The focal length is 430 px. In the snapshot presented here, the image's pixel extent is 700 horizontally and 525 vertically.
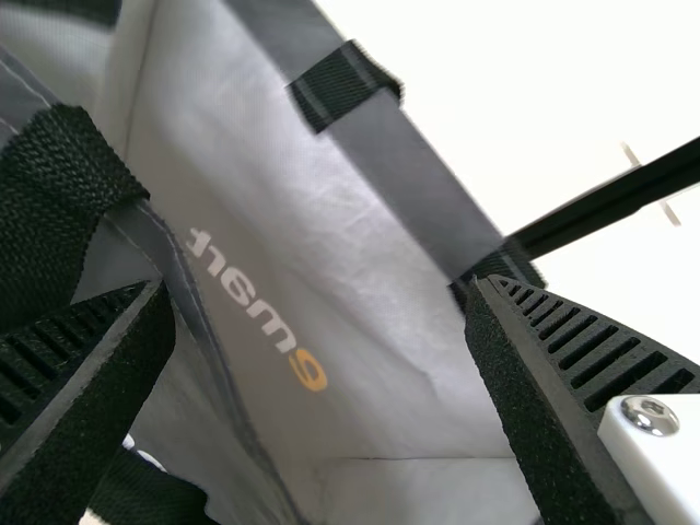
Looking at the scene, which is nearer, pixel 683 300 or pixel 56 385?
pixel 56 385

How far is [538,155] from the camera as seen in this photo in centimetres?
48.5

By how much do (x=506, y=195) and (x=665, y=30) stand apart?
214 millimetres

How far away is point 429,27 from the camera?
1.701 feet

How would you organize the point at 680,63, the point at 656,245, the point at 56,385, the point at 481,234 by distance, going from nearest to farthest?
the point at 56,385 < the point at 481,234 < the point at 680,63 < the point at 656,245

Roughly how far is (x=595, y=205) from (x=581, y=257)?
0.217ft

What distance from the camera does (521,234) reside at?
1.743ft

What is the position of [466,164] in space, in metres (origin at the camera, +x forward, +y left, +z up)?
(0.552, -0.149, 0.125)

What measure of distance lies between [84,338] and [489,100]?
1.670 ft

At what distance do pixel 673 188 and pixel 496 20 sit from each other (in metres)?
0.25

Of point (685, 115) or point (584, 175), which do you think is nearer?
point (685, 115)

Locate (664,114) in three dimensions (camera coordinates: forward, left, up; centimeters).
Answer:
(39.0, -28.8, 13.6)

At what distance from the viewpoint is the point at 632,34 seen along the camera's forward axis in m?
0.39

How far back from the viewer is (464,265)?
0.20 metres

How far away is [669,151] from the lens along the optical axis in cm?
39.5

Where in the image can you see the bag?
(328,219)

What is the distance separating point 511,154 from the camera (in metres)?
0.51

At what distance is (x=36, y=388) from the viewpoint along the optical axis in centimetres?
7.3
